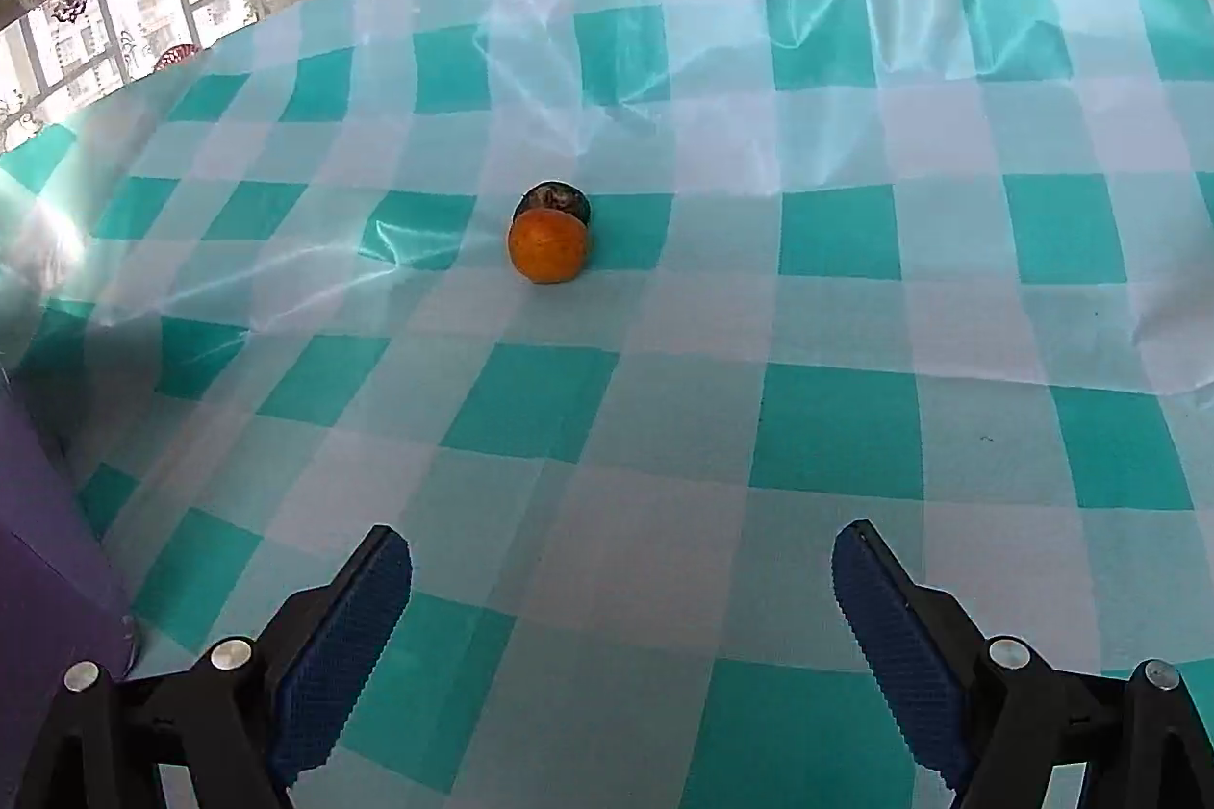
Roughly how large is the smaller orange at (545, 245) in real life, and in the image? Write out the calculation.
Actual span ~ 3.6 cm
Edge pixels: (508, 245), (588, 245)
Span in pixels = 588 - 508 = 80 px
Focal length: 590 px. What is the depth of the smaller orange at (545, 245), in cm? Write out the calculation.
Depth = focal length * actual span / span in pixels = 590 * 3.6 / 80 = 26.6 cm
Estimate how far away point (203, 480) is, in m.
0.217
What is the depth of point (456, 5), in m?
0.302
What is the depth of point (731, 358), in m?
0.221
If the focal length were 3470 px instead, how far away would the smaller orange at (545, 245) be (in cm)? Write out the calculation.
Depth = focal length * actual span / span in pixels = 3470 * 3.6 / 80 = 156.2 cm
